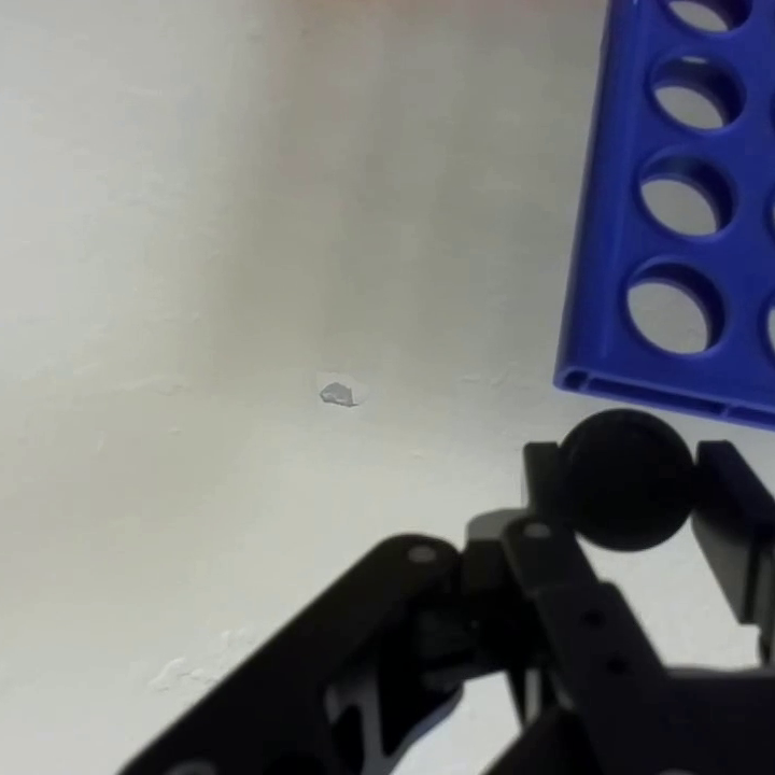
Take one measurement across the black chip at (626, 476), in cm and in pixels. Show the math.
Physical size ≈ 3.0 cm
Edge pixels: (626, 409), (626, 551)
Size in the image = 551 - 409 = 142 px
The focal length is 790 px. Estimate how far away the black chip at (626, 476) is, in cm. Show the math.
Distance = focal length · physical size / size in the image = 790 · 3.0 / 142 = 16.7 cm
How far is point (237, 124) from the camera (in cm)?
32.5
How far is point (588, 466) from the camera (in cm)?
16.8
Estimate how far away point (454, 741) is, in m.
0.281
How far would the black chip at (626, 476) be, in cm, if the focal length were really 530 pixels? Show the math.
Distance = focal length · physical size / size in the image = 530 · 3.0 / 142 = 11.2 cm
